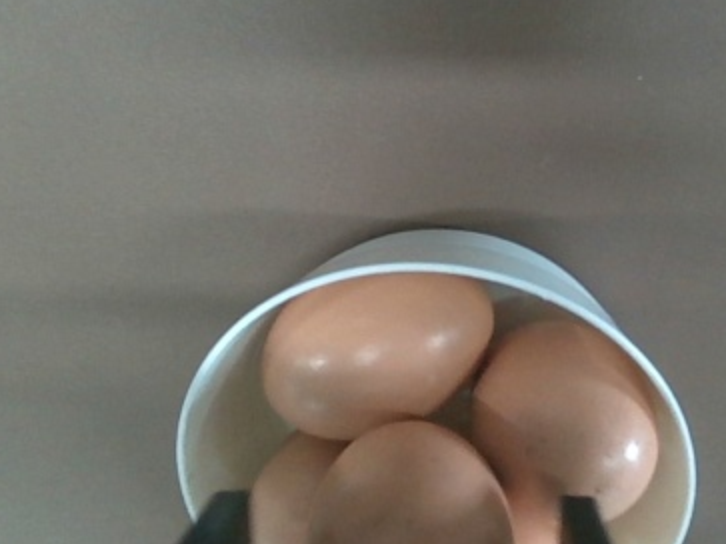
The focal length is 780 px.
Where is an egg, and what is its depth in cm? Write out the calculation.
Location: (365, 353)
Edges: (265, 386), (491, 312)
Size in pixels = √((491 - 265)² + (386 - 312)²) = 238 px
True size ≈ 5.5 cm
Depth = focal length · true size / size in pixels = 780 · 5.5 / 238 = 18.0 cm
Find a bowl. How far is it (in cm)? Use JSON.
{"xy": [231, 429], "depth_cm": 19.1}
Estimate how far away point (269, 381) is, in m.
0.178
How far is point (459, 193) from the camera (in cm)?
19.3
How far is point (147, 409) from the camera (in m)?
0.228
